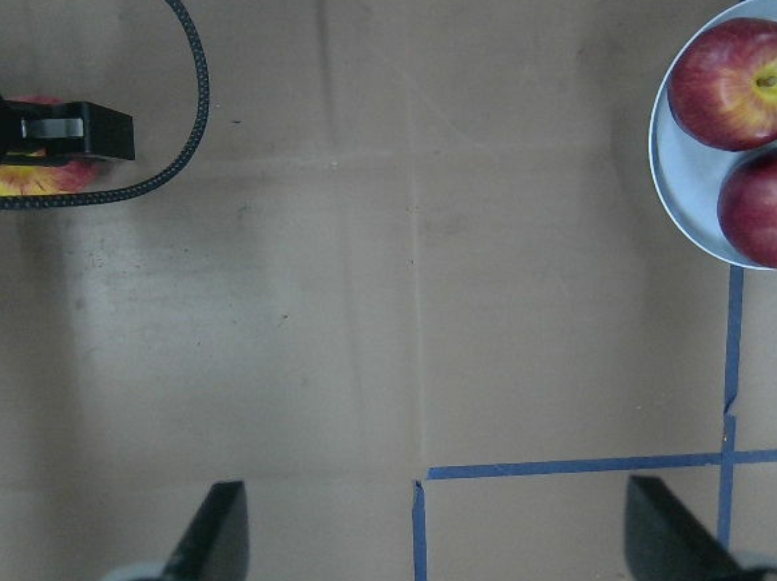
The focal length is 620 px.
Prompt: Would a gripper starting at the right edge of the image have more or less risk of hitting the plate @ (x=688, y=170) than one at the left edge?
Response: more

Prompt: Should the camera swing right or left to carry the apple @ (x=741, y=79) away from the centre of the view?
Response: left

